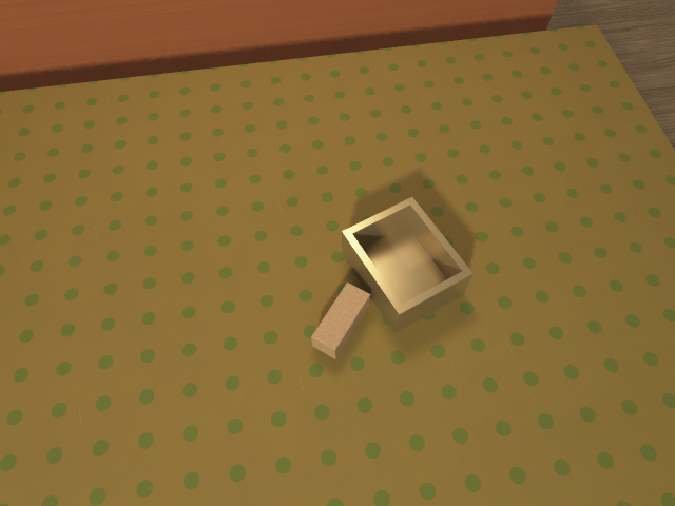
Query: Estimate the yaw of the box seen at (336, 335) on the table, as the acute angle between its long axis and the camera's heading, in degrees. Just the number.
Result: 32
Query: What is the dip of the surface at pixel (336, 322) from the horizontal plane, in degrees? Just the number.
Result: 0
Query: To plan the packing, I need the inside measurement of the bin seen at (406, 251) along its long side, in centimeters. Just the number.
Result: 8.6
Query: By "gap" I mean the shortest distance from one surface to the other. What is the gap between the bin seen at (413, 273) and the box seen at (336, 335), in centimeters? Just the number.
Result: 0.6
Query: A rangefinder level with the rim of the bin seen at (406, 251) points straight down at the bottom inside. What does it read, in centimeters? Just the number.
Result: 3.8
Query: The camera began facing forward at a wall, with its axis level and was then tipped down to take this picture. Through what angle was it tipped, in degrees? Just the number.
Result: 60
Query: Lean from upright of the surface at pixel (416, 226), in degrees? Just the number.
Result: 0
